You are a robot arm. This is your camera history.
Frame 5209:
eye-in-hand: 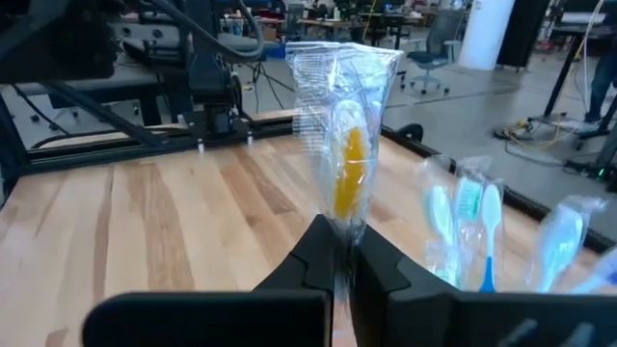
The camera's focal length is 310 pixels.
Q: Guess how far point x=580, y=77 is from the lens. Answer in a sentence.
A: Its depth is about 3.29m.
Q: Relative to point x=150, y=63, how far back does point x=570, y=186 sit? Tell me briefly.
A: Close to 2.16m.
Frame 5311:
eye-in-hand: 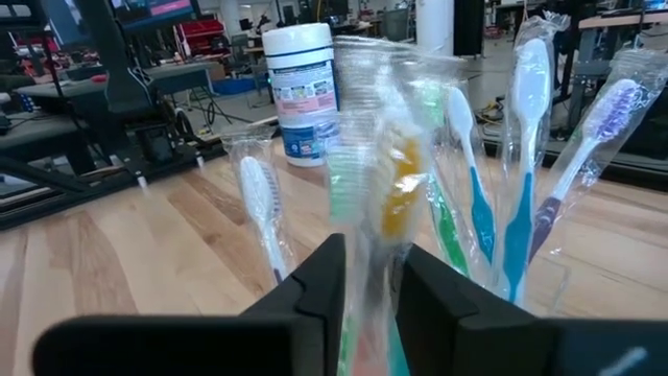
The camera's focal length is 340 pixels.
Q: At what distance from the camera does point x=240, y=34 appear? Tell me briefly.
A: About 5.27m.
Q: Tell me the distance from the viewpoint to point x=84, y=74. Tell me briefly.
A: 1.22m from the camera.
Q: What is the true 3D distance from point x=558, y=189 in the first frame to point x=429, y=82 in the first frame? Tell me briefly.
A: 3.13m or so.
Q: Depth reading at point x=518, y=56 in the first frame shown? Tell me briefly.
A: Estimated at 5.58m.
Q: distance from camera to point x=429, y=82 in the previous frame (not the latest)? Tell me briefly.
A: Close to 5.04m.
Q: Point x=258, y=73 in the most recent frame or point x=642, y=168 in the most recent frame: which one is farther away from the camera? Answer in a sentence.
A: I think point x=258, y=73 in the most recent frame.
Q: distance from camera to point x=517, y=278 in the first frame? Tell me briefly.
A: 0.38m.
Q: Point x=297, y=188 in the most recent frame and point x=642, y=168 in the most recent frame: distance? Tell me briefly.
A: About 0.43m.
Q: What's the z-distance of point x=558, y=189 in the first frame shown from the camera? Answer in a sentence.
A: The depth is 2.35m.
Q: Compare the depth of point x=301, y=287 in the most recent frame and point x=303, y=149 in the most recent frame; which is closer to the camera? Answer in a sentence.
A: Point x=301, y=287 in the most recent frame is closest.
